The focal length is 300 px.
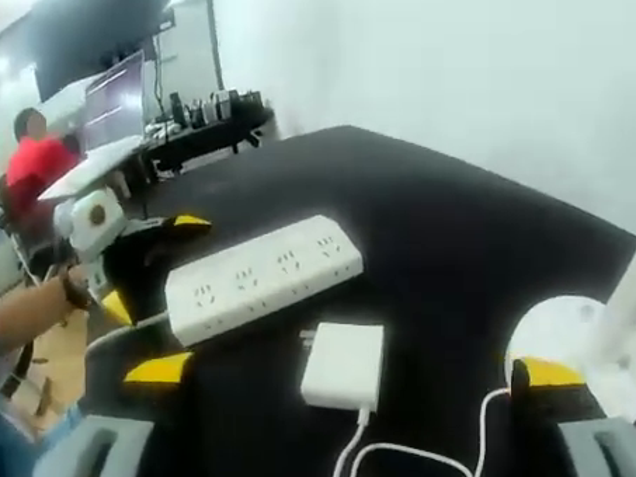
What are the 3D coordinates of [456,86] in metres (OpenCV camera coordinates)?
(0.258, -0.292, 0.467)

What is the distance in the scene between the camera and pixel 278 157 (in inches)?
26.15

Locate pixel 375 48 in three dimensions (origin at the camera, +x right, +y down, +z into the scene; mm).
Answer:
(127, -465, 609)

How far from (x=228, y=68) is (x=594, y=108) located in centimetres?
230.3

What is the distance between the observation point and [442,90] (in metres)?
0.501

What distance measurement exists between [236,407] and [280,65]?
1.266m

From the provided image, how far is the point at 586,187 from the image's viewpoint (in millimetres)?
318

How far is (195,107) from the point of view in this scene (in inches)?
50.46

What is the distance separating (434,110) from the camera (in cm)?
54.3

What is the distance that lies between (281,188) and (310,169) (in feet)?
0.289

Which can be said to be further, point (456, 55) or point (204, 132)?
point (204, 132)

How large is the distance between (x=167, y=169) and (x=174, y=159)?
0.060m

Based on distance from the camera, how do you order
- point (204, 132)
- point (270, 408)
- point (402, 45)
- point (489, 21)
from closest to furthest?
point (270, 408), point (489, 21), point (402, 45), point (204, 132)

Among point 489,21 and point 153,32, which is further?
point 153,32

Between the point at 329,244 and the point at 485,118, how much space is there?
39.2 cm

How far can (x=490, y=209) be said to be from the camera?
357mm

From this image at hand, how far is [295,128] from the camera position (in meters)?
1.220

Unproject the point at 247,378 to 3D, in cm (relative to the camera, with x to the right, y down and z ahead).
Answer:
(-6.0, 11.3, 21.9)

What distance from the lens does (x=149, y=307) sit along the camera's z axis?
30.3 cm

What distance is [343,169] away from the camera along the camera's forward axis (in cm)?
54.4

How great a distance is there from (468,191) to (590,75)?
0.918ft

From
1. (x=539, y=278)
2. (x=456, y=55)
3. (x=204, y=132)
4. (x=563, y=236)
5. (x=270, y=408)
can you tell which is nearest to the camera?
(x=270, y=408)

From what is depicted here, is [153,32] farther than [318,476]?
Yes
